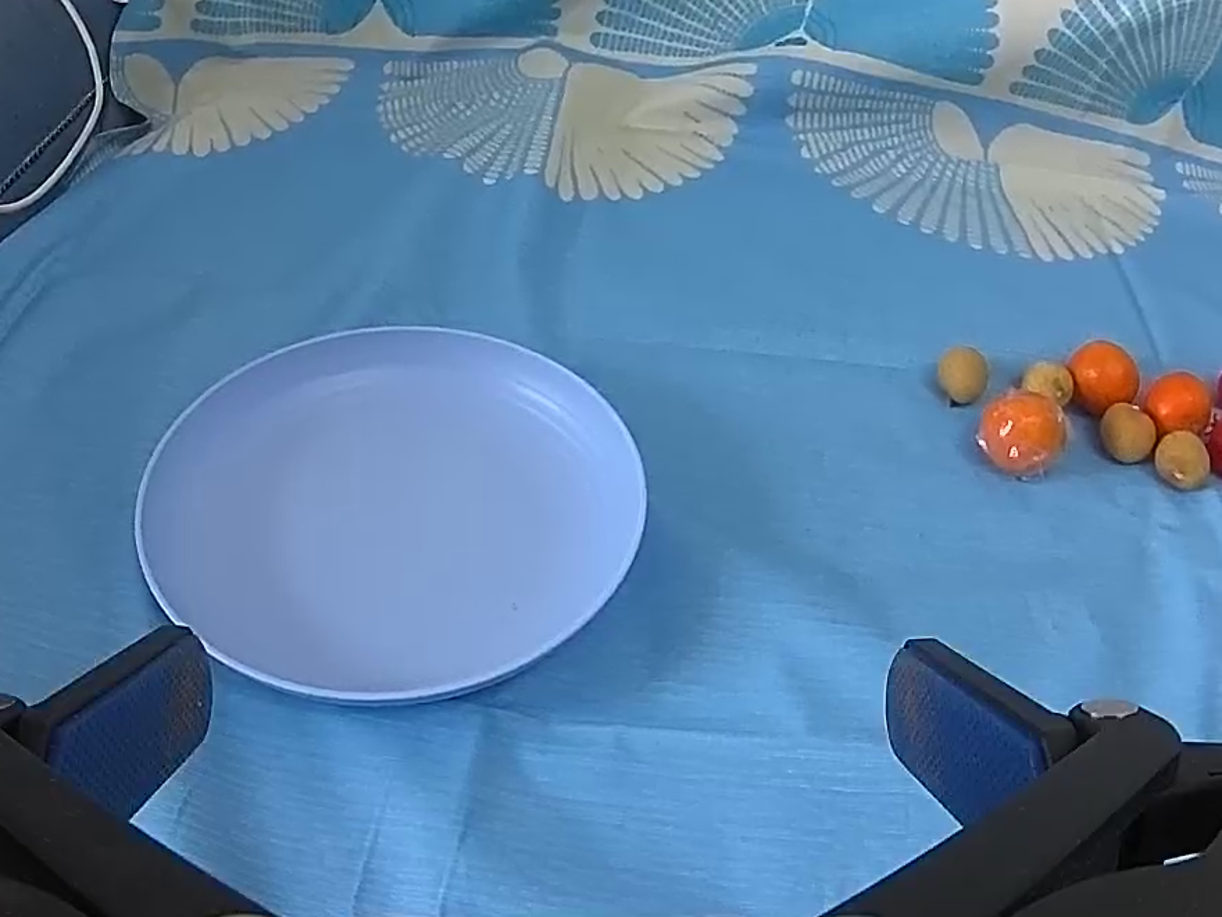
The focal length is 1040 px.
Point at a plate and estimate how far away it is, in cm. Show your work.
Position in the image: (392, 516)
Endpoints: (134, 514), (646, 514)
Span in the image = 646 - 134 = 512 px
True span ≈ 19.2 cm
Depth = focal length · true span / span in the image = 1040 · 19.2 / 512 = 39.0 cm
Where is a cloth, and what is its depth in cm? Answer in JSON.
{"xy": [701, 300], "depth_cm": 51.3}
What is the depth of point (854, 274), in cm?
52.9
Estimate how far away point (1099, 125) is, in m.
0.616
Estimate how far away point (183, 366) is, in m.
0.466
